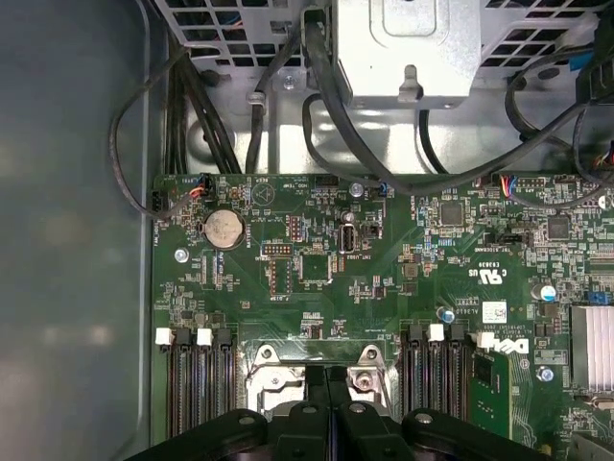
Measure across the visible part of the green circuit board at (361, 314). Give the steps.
True span ≈ 22.4 cm
Opposite edges: (152, 310), (568, 319)
Apparent span = √((568 − 152)² + (319 − 310)²) = 416 px
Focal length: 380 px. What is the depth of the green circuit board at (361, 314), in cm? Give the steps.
Distance = focal length × true span ÷ apparent span = 380 × 22.4 ÷ 416 = 20.5 cm
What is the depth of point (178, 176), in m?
0.208
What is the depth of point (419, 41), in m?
0.126
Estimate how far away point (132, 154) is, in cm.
18.8
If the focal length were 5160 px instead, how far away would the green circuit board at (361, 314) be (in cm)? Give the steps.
Distance = focal length × true span ÷ apparent span = 5160 × 22.4 ÷ 416 = 277.8 cm
